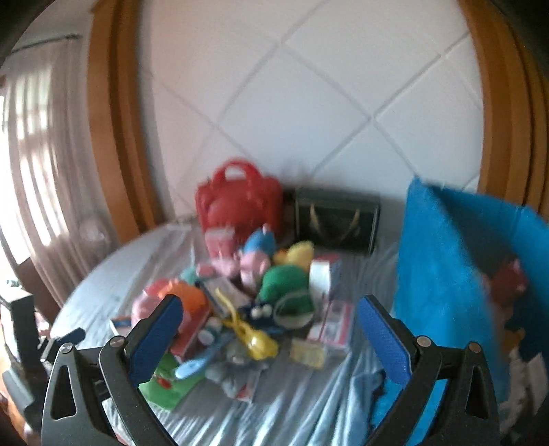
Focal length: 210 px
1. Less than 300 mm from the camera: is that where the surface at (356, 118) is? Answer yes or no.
no
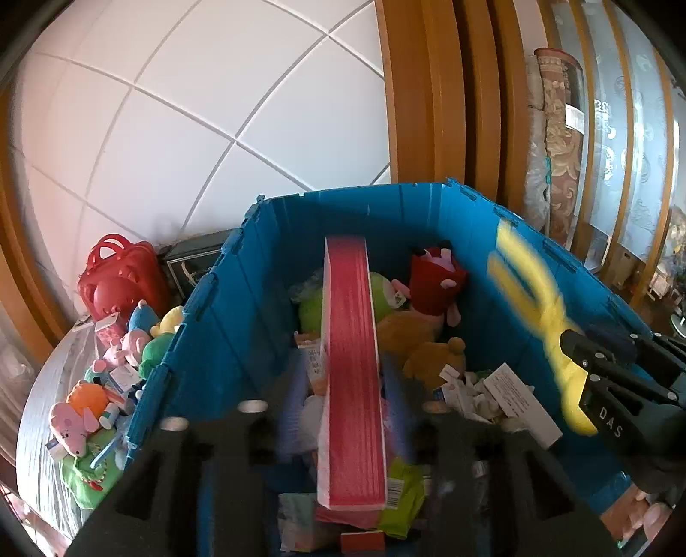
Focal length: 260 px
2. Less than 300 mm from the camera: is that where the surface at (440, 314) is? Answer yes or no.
no
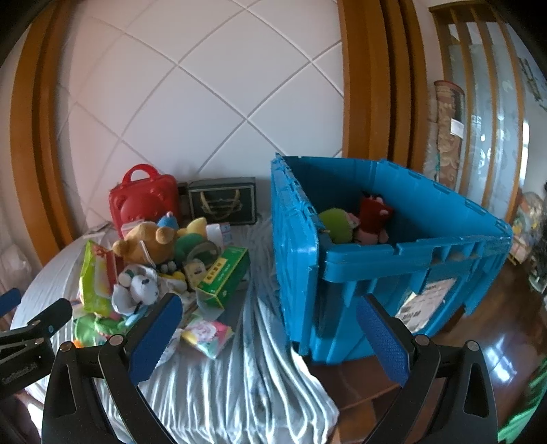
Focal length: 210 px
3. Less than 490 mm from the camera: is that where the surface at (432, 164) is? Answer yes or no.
no
